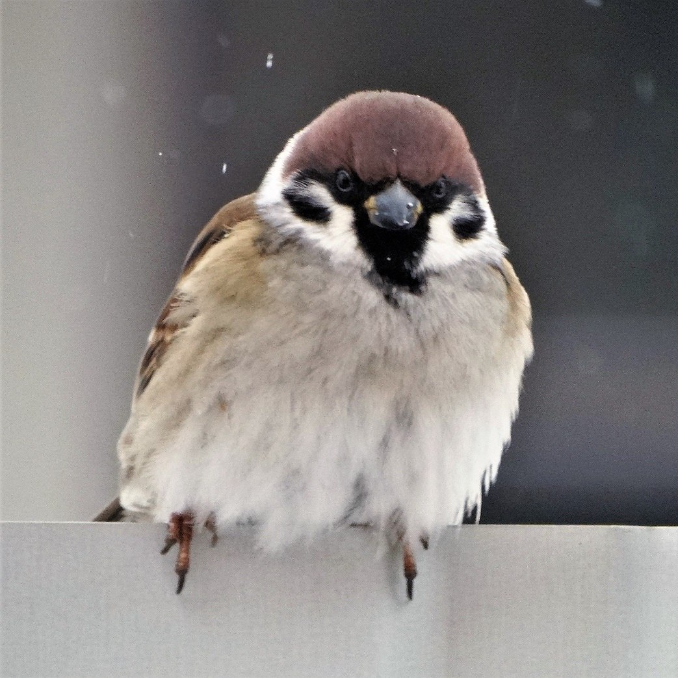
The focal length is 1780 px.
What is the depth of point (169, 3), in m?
0.29
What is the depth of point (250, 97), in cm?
27.9
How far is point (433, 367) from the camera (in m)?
0.20
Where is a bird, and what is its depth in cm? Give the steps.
Position in the image: (336, 346)
Opposite edges: (179, 589), (459, 124)
Apparent span = sqrt((459 - 179)^2 + (589 - 124)^2) = 543 px
True span: about 6.2 cm
Distance from the camera = focal length * true span / apparent span = 1780 * 6.2 / 543 = 20.3 cm
